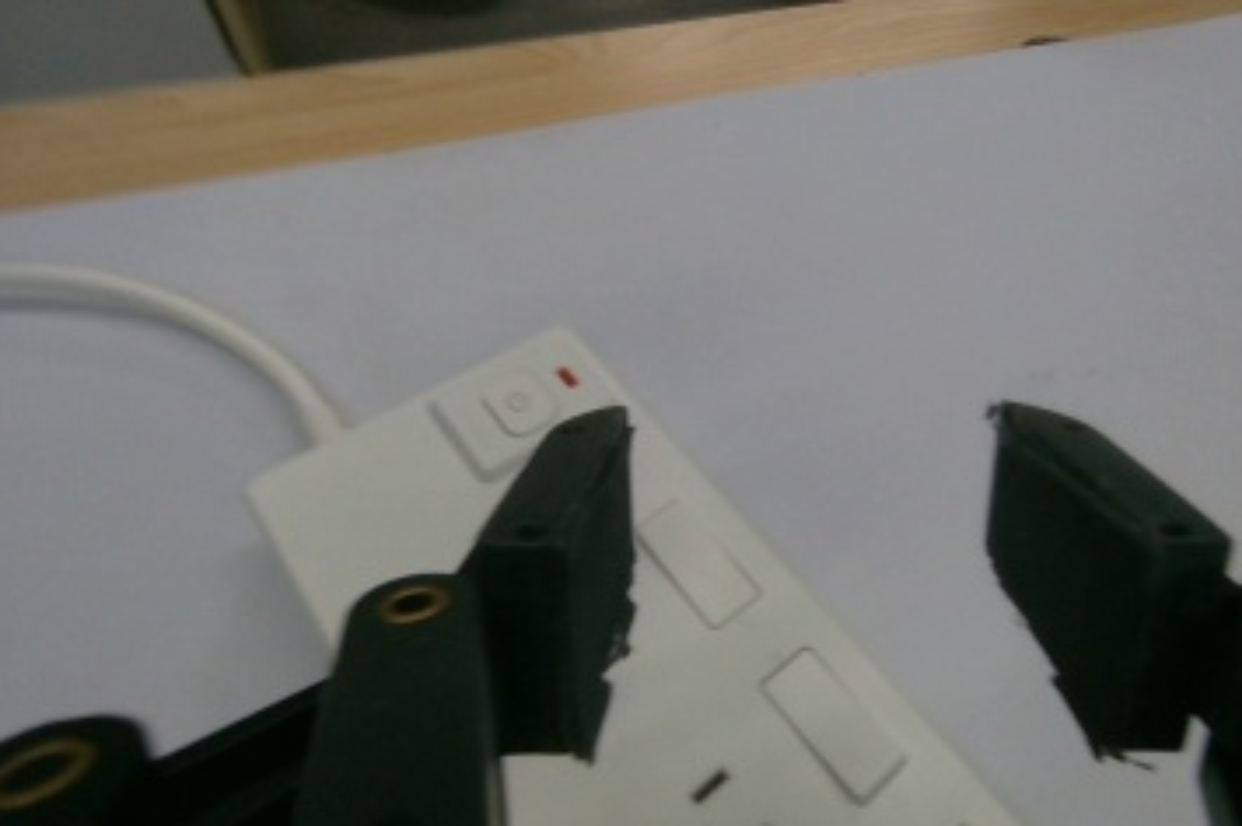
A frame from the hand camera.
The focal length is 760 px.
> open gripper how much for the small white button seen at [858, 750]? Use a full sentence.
For the small white button seen at [858, 750], the width is 1.3 centimeters.
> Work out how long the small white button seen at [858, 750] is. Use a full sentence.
Physically, the small white button seen at [858, 750] is about 2.9 centimeters in length.
